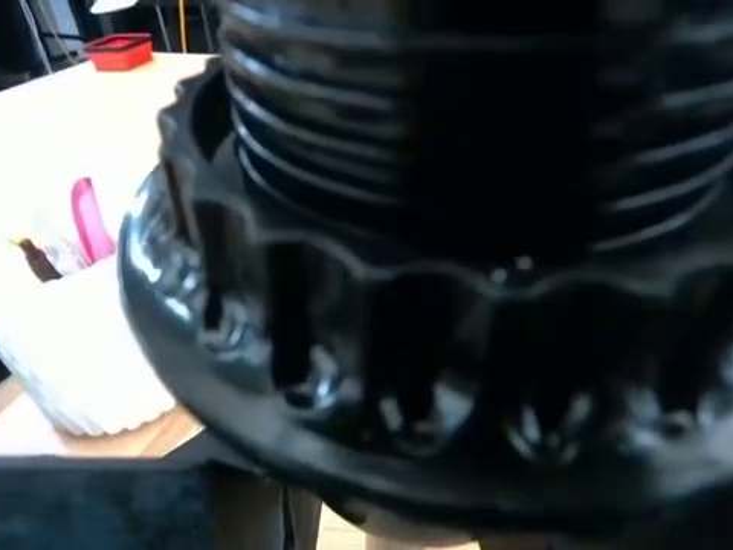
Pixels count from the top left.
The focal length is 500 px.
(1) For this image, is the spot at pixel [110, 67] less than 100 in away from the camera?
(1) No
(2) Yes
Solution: 2
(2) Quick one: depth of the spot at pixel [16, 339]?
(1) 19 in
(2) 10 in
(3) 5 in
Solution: 2
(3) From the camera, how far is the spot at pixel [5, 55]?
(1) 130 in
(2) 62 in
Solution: 1
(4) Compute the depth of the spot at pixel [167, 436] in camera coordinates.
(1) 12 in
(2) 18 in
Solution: 1
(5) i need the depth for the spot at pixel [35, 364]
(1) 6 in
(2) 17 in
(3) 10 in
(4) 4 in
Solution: 3
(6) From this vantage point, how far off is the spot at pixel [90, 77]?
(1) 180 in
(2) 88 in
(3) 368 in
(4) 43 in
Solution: 4
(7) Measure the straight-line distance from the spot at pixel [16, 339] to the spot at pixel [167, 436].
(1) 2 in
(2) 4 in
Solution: 2
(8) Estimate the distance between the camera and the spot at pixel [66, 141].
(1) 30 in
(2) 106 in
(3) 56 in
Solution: 1
